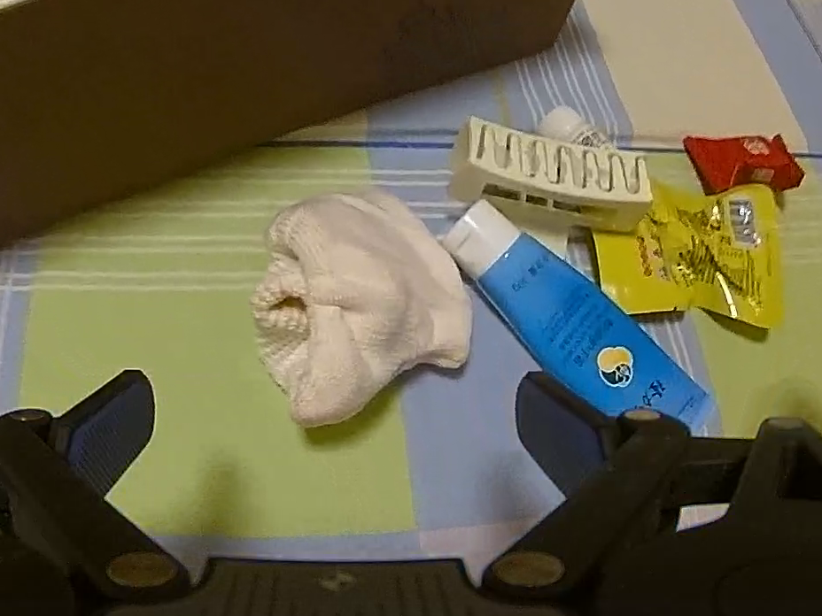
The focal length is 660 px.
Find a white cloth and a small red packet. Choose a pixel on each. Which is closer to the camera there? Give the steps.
White cloth: pixel (360, 295), depth: about 20.8 cm
Small red packet: pixel (743, 159), depth: about 30.2 cm
Depths: 20.8 < 30.2
Closer: white cloth
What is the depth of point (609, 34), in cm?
37.1
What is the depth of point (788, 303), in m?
0.285
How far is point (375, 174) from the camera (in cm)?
30.0
